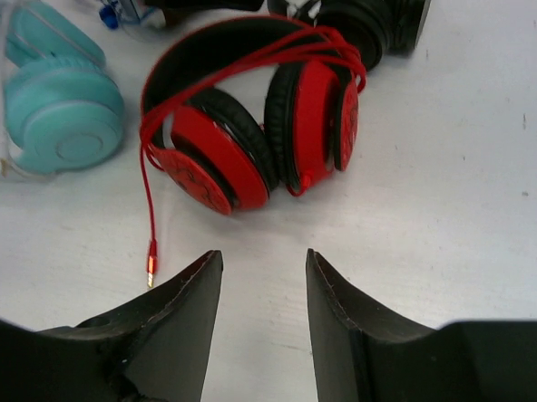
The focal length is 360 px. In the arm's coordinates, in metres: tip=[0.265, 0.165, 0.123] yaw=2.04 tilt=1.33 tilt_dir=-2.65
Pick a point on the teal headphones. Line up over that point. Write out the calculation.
Teal headphones: pixel (59, 117)
Where the gripper would land: (283, 310)
Offset right in the image ≈ -0.148 m
Offset up in the image ≈ 0.119 m
Image right, in the arm's axes = (cos(yaw), sin(yaw)) = (cos(2.04), sin(2.04)) = (-0.452, 0.892)
Image up, in the arm's axes = (-sin(yaw), cos(yaw)) = (-0.892, -0.452)
Move = offset right × image right + offset up × image up = -0.148 × (-0.452, 0.892) + 0.119 × (-0.892, -0.452) = (-0.039, -0.186) m
Target = tip + move = (0.265, 0.165) + (-0.039, -0.186) = (0.226, -0.021) m
Distance to move = √((-0.039)² + (-0.186)²) = 0.190 m
Lined up already (within 0.02 m)? 0.190 ≥ 0.02, so no
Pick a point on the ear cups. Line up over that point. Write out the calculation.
Ear cups: pixel (214, 157)
Where the gripper would land: (283, 310)
Offset right in the image ≈ -0.034 m
Offset up in the image ≈ 0.075 m
Image right, in the arm's axes = (cos(yaw), sin(yaw)) = (cos(2.04), sin(2.04)) = (-0.452, 0.892)
Image up, in the arm's axes = (-sin(yaw), cos(yaw)) = (-0.892, -0.452)
Move = offset right × image right + offset up × image up = -0.034 × (-0.452, 0.892) + 0.075 × (-0.892, -0.452) = (-0.052, -0.064) m
Target = tip + move = (0.265, 0.165) + (-0.052, -0.064) = (0.213, 0.101) m
Distance to move = √((-0.052)² + (-0.064)²) = 0.082 m
Lined up already (within 0.02 m)? 0.082 ≥ 0.02, so no
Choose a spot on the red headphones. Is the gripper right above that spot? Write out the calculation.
Red headphones: pixel (250, 125)
Where the gripper would land: (283, 310)
Offset right in the image ≈ -0.013 m
Offset up in the image ≈ 0.094 m
Image right, in the arm's axes = (cos(yaw), sin(yaw)) = (cos(2.04), sin(2.04)) = (-0.452, 0.892)
Image up, in the arm's axes = (-sin(yaw), cos(yaw)) = (-0.892, -0.452)
Move = offset right × image right + offset up × image up = -0.013 × (-0.452, 0.892) + 0.094 × (-0.892, -0.452) = (-0.078, -0.054) m
Target = tip + move = (0.265, 0.165) + (-0.078, -0.054) = (0.187, 0.111) m
Distance to move = √((-0.078)² + (-0.054)²) = 0.095 m
Lined up (within 0.02 m)? 0.095 ≥ 0.02, so no
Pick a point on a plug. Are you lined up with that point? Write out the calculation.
Plug: pixel (151, 267)
Where the gripper would land: (283, 310)
Offset right in the image ≈ -0.096 m
Offset up in the image ≈ 0.030 m
Image right, in the arm's axes = (cos(yaw), sin(yaw)) = (cos(2.04), sin(2.04)) = (-0.452, 0.892)
Image up, in the arm's axes = (-sin(yaw), cos(yaw)) = (-0.892, -0.452)
Move = offset right × image right + offset up × image up = -0.096 × (-0.452, 0.892) + 0.030 × (-0.892, -0.452) = (0.017, -0.099) m
Target = tip + move = (0.265, 0.165) + (0.017, -0.099) = (0.282, 0.066) m
Distance to move = √(0.017² + (-0.099)²) = 0.100 m
Lined up (within 0.02 m)? 0.100 ≥ 0.02, so no
